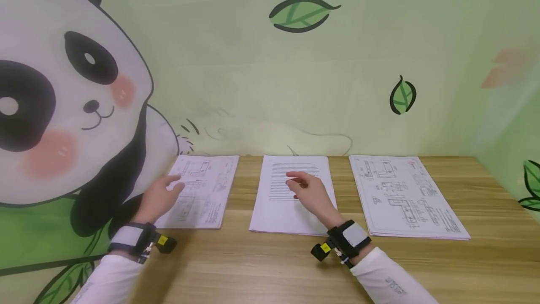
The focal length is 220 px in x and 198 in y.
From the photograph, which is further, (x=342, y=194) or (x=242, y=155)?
(x=242, y=155)

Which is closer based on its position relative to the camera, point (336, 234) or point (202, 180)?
point (336, 234)

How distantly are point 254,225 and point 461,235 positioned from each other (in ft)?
1.538

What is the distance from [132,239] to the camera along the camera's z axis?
1.212 ft

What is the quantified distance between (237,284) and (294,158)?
1.400 feet

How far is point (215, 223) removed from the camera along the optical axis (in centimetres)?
55.4

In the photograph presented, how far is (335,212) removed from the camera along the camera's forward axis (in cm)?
41.4

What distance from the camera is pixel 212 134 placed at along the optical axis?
717mm

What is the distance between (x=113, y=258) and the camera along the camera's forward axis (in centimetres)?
34.8

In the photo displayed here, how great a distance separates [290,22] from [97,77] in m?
0.435

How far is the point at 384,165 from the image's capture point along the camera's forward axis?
2.248ft

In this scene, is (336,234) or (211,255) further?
(211,255)

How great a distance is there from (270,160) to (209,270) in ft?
1.253

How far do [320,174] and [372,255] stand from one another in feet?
1.064

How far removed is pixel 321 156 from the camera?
73.9 centimetres

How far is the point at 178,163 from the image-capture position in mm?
750

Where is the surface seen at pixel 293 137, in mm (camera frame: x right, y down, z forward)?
(65, -53, 703)

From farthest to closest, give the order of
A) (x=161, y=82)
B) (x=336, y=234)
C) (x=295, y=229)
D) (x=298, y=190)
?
(x=161, y=82)
(x=295, y=229)
(x=298, y=190)
(x=336, y=234)

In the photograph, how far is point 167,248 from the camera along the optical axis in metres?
0.432

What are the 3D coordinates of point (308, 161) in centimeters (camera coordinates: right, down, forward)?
(11.4, 3.6, 71.8)

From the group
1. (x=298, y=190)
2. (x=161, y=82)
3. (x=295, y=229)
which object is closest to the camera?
(x=298, y=190)

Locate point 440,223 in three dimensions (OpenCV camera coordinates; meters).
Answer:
(0.392, 0.187, 0.514)

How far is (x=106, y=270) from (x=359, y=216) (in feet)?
1.699
